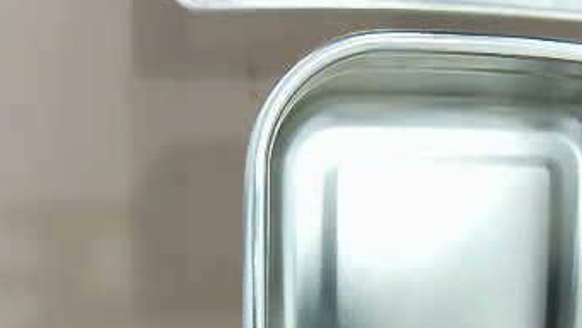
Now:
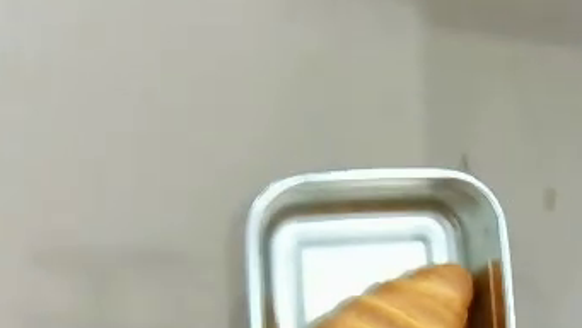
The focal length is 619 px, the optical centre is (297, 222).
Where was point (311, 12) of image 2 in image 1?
out of view
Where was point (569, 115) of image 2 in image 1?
[369, 23]
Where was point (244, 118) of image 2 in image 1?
[34, 44]
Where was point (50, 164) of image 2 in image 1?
out of view
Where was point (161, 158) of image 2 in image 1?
out of view
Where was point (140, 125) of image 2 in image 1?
out of view
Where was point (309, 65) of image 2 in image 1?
out of view
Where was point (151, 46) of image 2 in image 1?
out of view
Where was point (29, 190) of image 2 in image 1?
out of view
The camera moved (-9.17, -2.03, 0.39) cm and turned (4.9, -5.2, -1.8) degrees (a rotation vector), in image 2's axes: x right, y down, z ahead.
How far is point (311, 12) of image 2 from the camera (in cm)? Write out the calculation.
Same point in image 1: out of view, so can't triangulate
Depth by eye: about 36.3 cm
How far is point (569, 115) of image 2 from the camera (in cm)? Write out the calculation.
Same point in image 1: (369, 23)
Lens distortion: too large to triangulate
Depth by eye: about 36.2 cm
